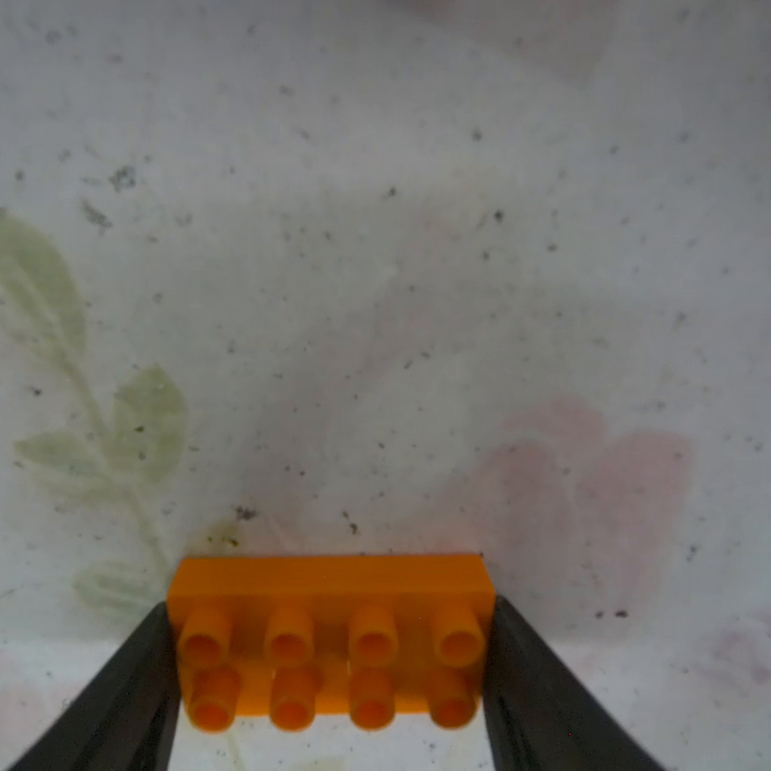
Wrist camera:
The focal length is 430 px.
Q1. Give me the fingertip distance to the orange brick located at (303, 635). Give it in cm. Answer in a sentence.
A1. The straight-line distance between the gripper tips and the orange brick located at (303, 635) is 1.6 centimeters.

